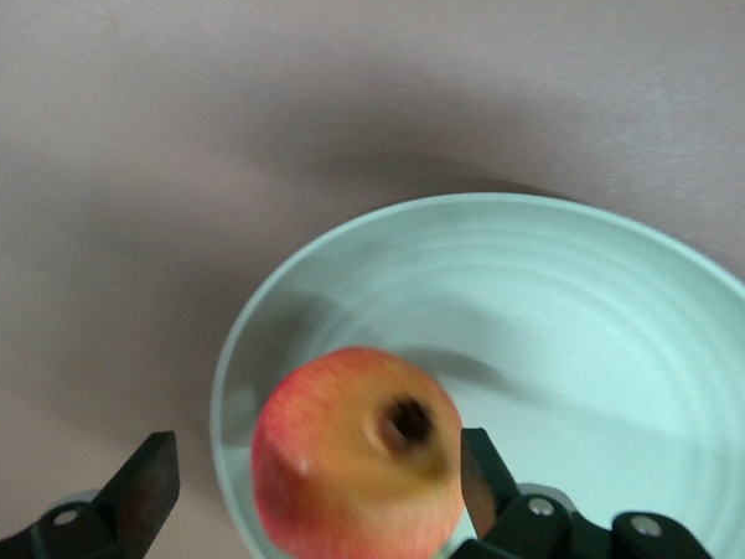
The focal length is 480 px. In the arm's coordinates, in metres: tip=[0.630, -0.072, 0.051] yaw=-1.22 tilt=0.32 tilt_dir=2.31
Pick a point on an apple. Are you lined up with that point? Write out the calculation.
Apple: pixel (358, 455)
Spot straight below the gripper: (319, 438)
Offset right in the image: about 0.015 m
Offset up in the image: about 0.001 m
Image right, in the arm's axes = (cos(yaw), sin(yaw)) = (cos(-1.22), sin(-1.22)) = (0.344, -0.939)
Image up, in the arm's axes = (-sin(yaw), cos(yaw)) = (0.939, 0.344)
Move = offset right * image right + offset up * image up = 0.015 * (0.344, -0.939) + 0.001 * (0.939, 0.344) = (0.006, -0.014) m
Target = tip + move = (0.630, -0.072) + (0.006, -0.014) = (0.636, -0.086) m
Length of the move = sqrt(0.006^2 + (-0.014)^2) = 0.015 m
Lined up (within 0.02 m)? 0.015 < 0.02, so yes
